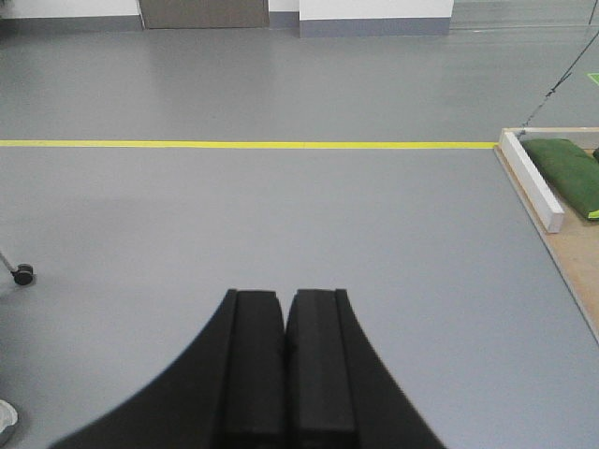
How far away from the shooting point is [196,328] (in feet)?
3.916

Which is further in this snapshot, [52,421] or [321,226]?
[321,226]

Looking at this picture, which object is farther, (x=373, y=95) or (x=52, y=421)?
(x=373, y=95)

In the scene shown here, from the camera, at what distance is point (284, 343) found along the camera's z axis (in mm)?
113

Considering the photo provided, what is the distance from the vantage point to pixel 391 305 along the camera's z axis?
48.30 inches

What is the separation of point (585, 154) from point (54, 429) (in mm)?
1745

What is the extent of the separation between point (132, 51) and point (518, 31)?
2.497 metres

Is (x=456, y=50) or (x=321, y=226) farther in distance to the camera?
(x=456, y=50)

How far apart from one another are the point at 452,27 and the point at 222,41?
4.991 feet

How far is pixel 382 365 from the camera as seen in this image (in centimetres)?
10.6

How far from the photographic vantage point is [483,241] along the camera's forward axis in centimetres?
140.4

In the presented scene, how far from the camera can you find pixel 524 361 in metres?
1.074

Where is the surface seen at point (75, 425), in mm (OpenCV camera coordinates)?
(-465, 488, 1012)

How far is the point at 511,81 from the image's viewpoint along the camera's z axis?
2337 millimetres

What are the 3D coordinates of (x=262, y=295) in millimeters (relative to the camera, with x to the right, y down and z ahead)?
(-8, 28, 139)

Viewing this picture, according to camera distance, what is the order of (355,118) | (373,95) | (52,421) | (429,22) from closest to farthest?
(52,421)
(355,118)
(373,95)
(429,22)

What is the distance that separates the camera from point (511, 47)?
8.922 ft

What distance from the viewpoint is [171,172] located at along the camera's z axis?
6.012 feet

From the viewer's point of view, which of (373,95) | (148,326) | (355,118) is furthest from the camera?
(373,95)

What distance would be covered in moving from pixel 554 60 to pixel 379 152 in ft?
4.550

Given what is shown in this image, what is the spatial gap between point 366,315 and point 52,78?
2.495 meters

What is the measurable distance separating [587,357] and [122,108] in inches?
86.02

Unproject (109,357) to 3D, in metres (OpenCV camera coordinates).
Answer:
(-0.444, 0.386, 1.147)
